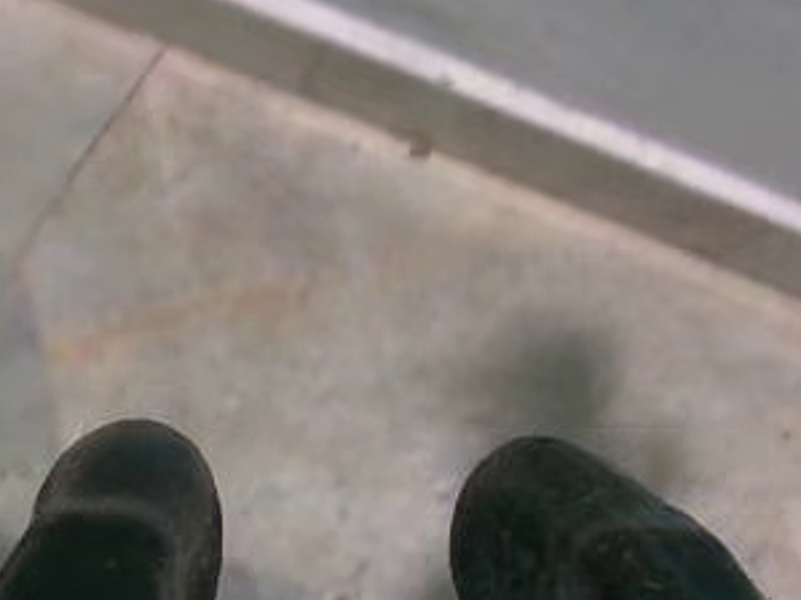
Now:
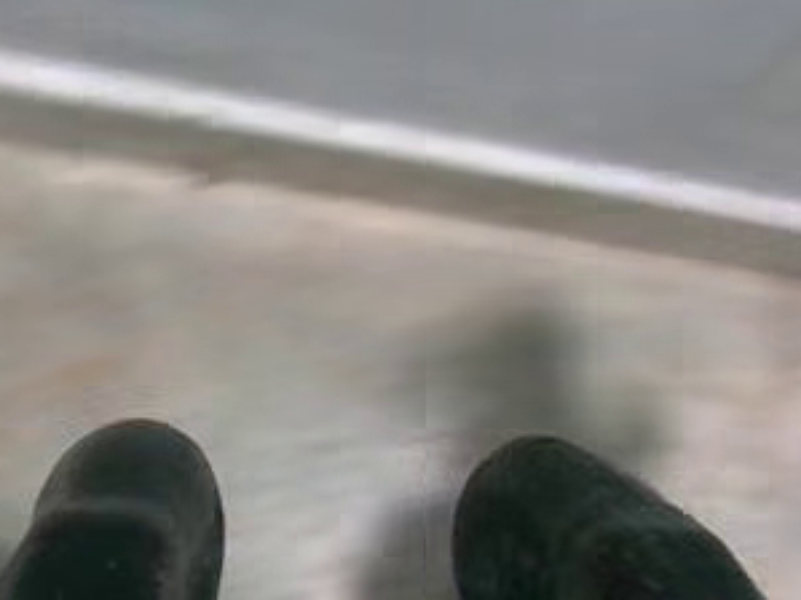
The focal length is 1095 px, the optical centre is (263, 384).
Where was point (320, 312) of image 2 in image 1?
[501, 293]
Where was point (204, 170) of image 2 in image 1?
[422, 138]
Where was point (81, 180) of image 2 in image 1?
[306, 125]
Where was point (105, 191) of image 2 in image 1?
[326, 139]
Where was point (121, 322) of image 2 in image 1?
[315, 261]
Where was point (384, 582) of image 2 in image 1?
hidden
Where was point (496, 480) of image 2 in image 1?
on the gripper
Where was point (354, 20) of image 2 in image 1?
out of view
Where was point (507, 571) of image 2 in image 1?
on the gripper
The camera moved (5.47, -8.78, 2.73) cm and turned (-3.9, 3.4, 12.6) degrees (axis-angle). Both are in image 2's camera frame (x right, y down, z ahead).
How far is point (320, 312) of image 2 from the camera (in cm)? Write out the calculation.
Same point in image 1: (501, 293)
Lens distortion: small
With the camera's turn undone = (501, 293) rotated by (3.9, -3.4, -12.6) degrees = (403, 177)
Disparity in y = 177 - 312 = -135 px
Pixels from centre = 177 - 384 = -207 px
Depth = (focal length * move down - pixels from centre * move ahead) / disparity = (1095 * (-8.78) - (-207) * 2.73) / (-135) = (-9614.1 - (-565.11)) / (-135) = -9048.99 / (-135) = 67.0 cm
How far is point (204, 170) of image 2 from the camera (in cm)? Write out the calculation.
Same point in image 1: (422, 138)
Lens distortion: small
With the camera's turn undone = (422, 138) rotated by (3.9, -3.4, -12.6) degrees = (293, 38)
Disparity in y = 38 - 170 = -132 px
Pixels from centre = 38 - 384 = -346 px
Depth = (focal length * move down - pixels from centre * move ahead) / disparity = (1095 * (-8.78) - (-346) * 2.73) / (-132) = (-9614.1 - (-944.58)) / (-132) = -8669.52 / (-132) = 65.7 cm
